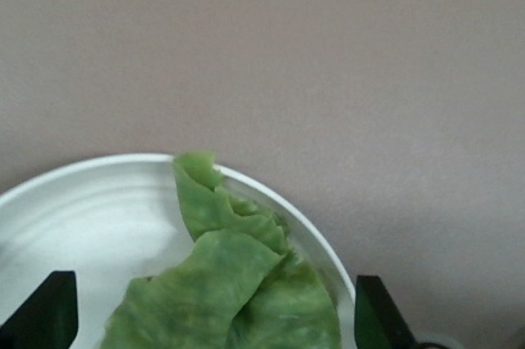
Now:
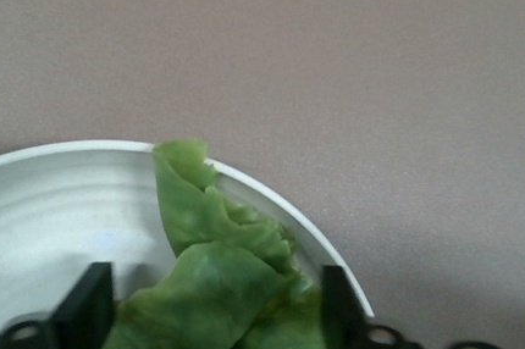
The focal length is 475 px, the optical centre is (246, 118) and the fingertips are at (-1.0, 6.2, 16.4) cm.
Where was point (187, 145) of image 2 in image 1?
[199, 156]
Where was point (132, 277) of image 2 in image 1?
[160, 258]
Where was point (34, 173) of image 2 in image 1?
[79, 181]
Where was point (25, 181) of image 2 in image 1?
[72, 187]
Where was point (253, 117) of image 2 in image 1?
[252, 125]
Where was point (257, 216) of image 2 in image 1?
[256, 208]
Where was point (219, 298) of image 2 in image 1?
[229, 272]
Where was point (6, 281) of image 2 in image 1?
[62, 264]
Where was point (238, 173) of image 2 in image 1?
[240, 176]
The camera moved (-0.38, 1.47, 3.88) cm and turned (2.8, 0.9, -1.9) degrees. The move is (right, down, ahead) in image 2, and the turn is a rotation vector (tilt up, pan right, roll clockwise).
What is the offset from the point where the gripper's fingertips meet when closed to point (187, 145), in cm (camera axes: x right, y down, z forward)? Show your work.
In image 1: (199, 156)
Lens distortion: small
With the camera's turn undone = (199, 156) rotated by (-2.8, -0.9, 1.9) degrees = (190, 178)
Disparity in y = 178 - 145 = 33 px
Pixels from centre = 178 - 118 = 60 px
Depth = (focal length * move down - pixels from centre * move ahead) / disparity = (475 * 1.47 - 60 * 3.88) / 33 = (698.25 - 232.8) / 33 = 465.45 / 33 = 14.1 cm
Right of the camera = (x - centre x) * depth / focal length = (187 - 246) * 14.1 / 475 = -1.8 cm
Down from the camera = (y - centre y) * depth / focal length = (145 - 118) * 14.1 / 475 = 0.8 cm
From the fingertips = (right, down, depth) - fingertips = (-1.8, 0.8, 14.1) - (-1.0, 6.2, 16.4) = (-0.8, -5.4, -2.3) cm
Between the fingers? no
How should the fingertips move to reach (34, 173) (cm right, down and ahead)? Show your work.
In image 1: (79, 181)
Lens distortion: small
With the camera's turn undone = (79, 181) rotated by (-2.8, -0.9, 1.9) degrees = (67, 199)
Disparity in x = 67 - 34 = 33 px
Pixels from centre = 67 - 246 = -179 px
Depth = (focal length * move right - pixels from centre * move ahead) / disparity = (475 * (-0.38) - (-179) * 3.88) / 33 = (-180.5 - (-694.52)) / 33 = 514.02 / 33 = 15.6 cm
Right of the camera = (x - centre x) * depth / focal length = (34 - 246) * 15.6 / 475 = -7.0 cm
Down from the camera = (y - centre y) * depth / focal length = (173 - 118) * 15.6 / 475 = 1.8 cm
From the fingertips = (right, down, depth) - fingertips = (-7.0, 1.8, 15.6) - (-1.0, 6.2, 16.4) = (-6.0, -4.4, -0.8) cm
Between the fingers? no
